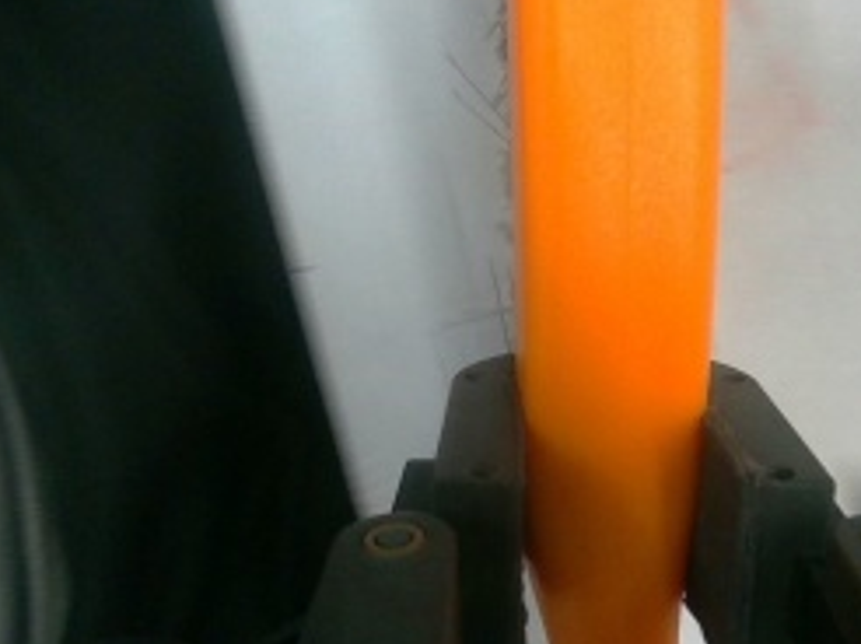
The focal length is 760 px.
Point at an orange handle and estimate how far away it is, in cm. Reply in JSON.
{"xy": [617, 19], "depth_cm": 7.8}
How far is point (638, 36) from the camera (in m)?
0.08
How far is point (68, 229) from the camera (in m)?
0.18
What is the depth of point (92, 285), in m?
0.18
